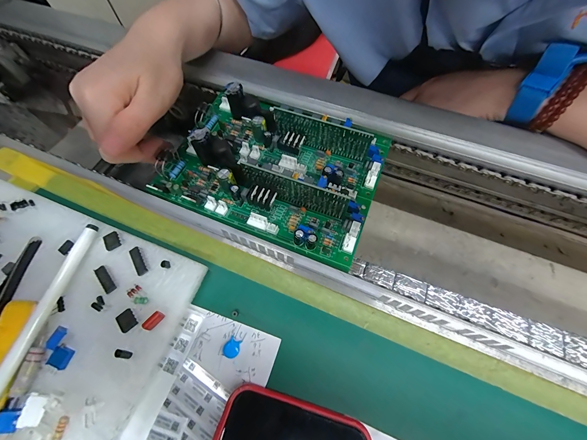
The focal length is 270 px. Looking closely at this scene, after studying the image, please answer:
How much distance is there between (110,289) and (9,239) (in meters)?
0.090

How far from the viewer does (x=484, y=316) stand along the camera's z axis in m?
0.266

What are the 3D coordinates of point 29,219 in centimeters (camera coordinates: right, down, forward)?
(-18.9, 0.0, 18.9)

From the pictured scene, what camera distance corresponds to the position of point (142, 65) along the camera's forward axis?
184 millimetres

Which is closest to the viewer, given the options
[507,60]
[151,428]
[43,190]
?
[151,428]

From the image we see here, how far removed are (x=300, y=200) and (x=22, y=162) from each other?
23.7cm

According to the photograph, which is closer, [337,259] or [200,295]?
[200,295]

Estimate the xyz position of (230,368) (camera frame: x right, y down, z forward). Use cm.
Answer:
(-3.8, 8.9, 15.8)

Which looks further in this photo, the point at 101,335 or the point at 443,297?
the point at 443,297

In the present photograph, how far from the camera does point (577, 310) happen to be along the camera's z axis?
0.274 metres

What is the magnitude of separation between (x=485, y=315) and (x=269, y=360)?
23.4 centimetres

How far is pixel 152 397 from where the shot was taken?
15.0 cm

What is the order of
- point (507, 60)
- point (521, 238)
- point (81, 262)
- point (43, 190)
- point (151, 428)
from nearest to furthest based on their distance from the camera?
point (151, 428) < point (81, 262) < point (43, 190) < point (507, 60) < point (521, 238)

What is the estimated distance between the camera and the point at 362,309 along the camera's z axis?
0.163m

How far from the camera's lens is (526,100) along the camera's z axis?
0.219 m

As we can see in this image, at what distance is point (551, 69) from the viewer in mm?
205

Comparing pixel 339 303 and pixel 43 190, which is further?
pixel 43 190

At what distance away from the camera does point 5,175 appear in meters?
0.216

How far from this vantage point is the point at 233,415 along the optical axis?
136mm

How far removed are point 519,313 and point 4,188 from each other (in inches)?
18.36

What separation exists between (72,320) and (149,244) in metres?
0.061

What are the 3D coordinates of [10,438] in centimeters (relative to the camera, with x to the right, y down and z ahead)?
(-14.7, 11.3, 13.7)

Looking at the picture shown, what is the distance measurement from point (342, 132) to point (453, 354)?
16.7cm
